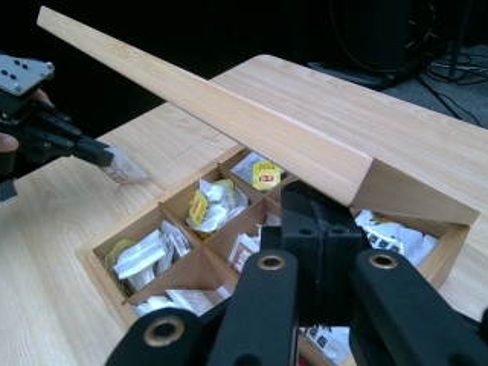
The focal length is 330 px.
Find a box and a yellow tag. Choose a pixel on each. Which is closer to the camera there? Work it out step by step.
Box: pixel (203, 270), depth ≈ 27.7 cm
Yellow tag: pixel (266, 176), depth ≈ 33.5 cm
Compare the depths: 27.7 < 33.5
Closer to the camera: box
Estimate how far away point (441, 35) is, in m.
1.859
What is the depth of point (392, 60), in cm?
162.6
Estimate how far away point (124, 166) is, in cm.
42.0
